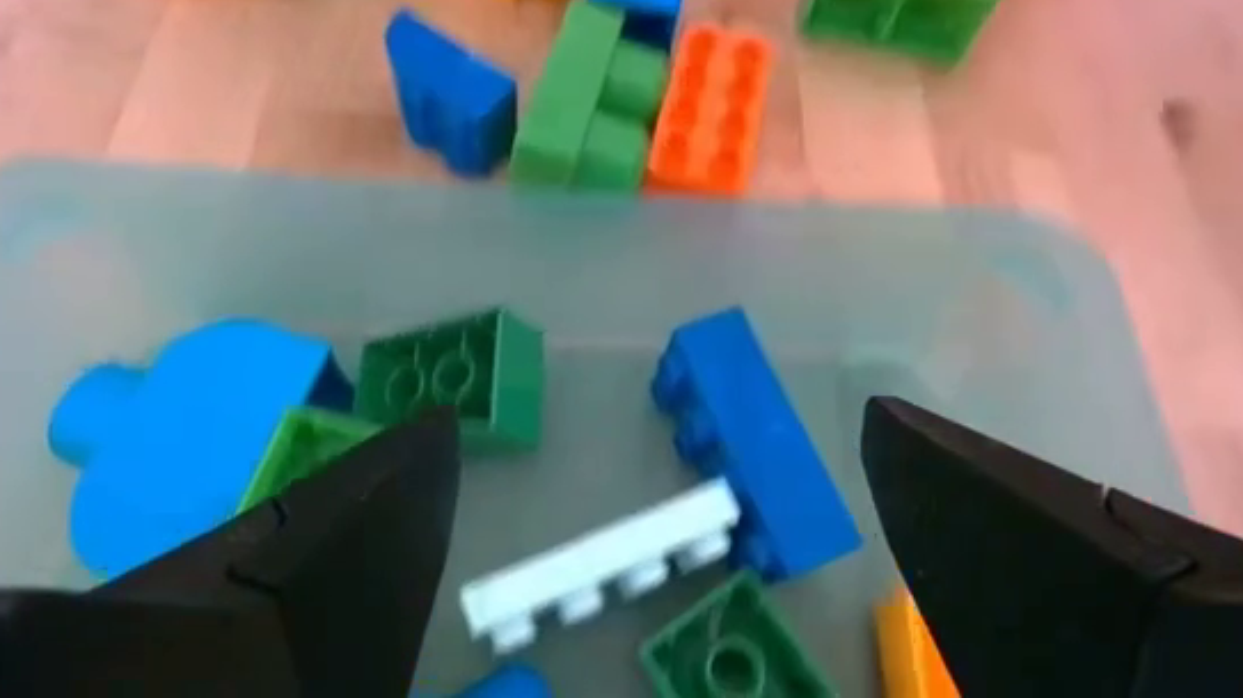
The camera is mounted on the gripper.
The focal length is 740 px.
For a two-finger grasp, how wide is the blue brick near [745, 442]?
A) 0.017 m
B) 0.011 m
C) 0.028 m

C

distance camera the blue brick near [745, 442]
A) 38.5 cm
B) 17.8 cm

B

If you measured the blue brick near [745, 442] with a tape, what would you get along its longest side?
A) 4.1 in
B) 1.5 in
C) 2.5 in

C

